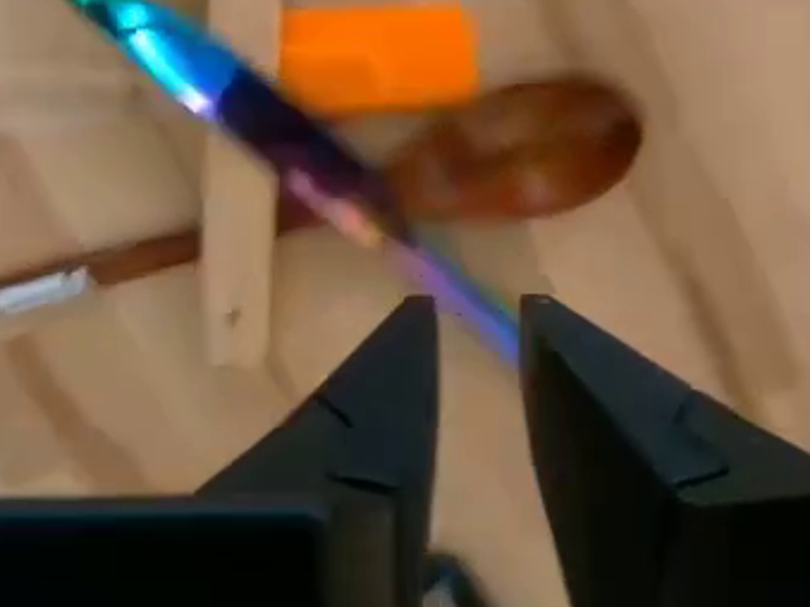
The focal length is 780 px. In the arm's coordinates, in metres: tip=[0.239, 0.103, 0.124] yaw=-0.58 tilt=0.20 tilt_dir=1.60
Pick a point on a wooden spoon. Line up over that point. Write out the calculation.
Wooden spoon: pixel (507, 161)
Where the gripper would land: (503, 185)
Gap right in the picture ≈ 0.000 m
Gap up in the picture ≈ 0.007 m
Picture right, in the arm's axes = (cos(yaw), sin(yaw)) = (cos(-0.58), sin(-0.58)) = (0.836, -0.548)
Picture up, in the arm's axes = (-sin(yaw), cos(yaw)) = (0.548, 0.836)
Move = gap right × picture right + gap up × picture up = 0.000 × (0.836, -0.548) + 0.007 × (0.548, 0.836) = (0.004, 0.006) m
Target = tip + move = (0.239, 0.103) + (0.004, 0.006) = (0.243, 0.109) m
Distance to move = √(0.004² + 0.006²) = 0.007 m
Lined up already (within 0.02 m)? 0.007 < 0.02, so yes
